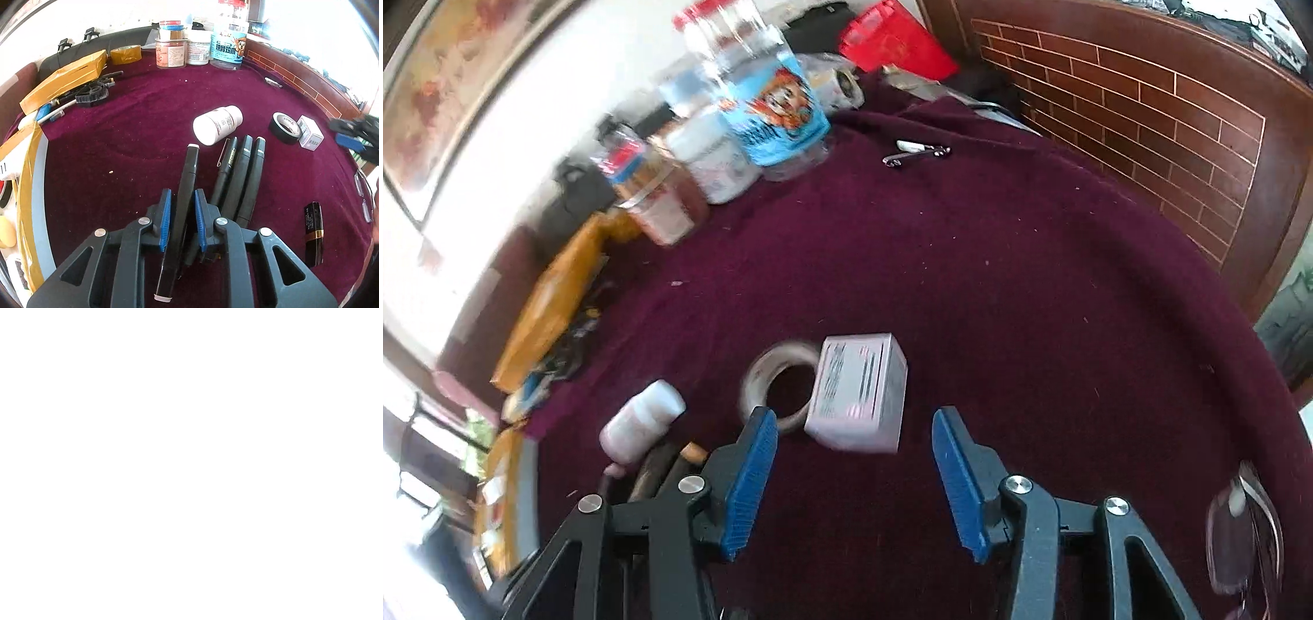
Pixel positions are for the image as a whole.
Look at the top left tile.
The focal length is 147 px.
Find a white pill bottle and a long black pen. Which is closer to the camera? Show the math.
White pill bottle: at (218, 128), depth ≈ 14.6 cm
Long black pen: at (183, 201), depth ≈ 10.8 cm
Comparison: 10.8 < 14.6
Closer: long black pen
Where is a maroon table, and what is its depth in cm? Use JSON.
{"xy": [142, 123], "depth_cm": 18.6}
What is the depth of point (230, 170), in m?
0.14
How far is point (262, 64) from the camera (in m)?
0.88
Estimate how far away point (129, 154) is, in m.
0.15
